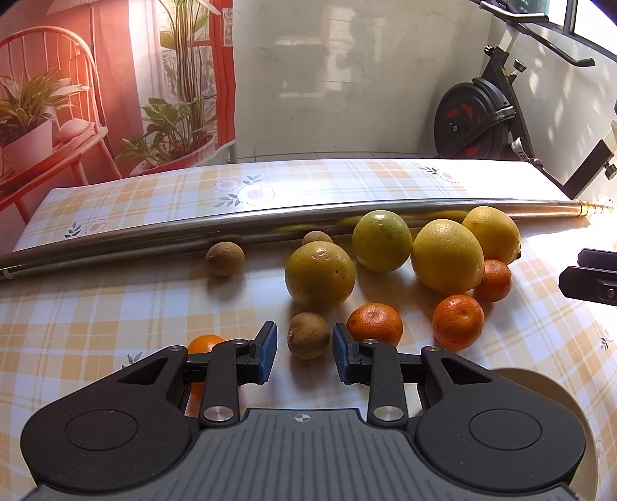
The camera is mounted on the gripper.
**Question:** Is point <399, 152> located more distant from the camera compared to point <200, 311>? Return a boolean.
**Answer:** true

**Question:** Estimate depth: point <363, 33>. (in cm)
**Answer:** about 94.7 cm

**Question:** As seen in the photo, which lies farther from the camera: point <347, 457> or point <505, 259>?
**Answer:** point <505, 259>

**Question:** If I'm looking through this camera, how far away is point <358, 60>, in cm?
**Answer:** about 104.4 cm

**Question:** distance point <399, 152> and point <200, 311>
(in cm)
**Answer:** about 151.7 cm

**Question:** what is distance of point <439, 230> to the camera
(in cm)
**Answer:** about 19.4 cm

